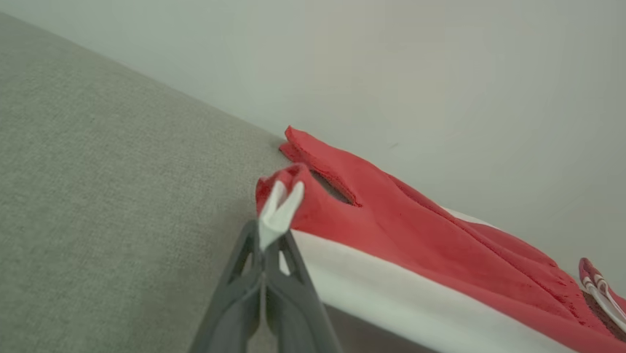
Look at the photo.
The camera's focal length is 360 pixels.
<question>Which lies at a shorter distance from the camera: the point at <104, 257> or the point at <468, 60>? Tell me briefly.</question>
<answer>The point at <104, 257>, I think.</answer>
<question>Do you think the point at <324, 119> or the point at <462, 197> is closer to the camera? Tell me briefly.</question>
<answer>The point at <324, 119> sits closer.</answer>
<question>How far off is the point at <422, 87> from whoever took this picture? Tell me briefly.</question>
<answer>Approximately 53.9 centimetres.</answer>
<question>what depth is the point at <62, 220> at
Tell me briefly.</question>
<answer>It's about 14.8 centimetres away.</answer>
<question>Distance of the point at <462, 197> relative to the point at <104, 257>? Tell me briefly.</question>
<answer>approx 62.0 centimetres</answer>
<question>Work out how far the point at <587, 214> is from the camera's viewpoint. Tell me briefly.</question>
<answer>Somewhere near 71.7 centimetres.</answer>
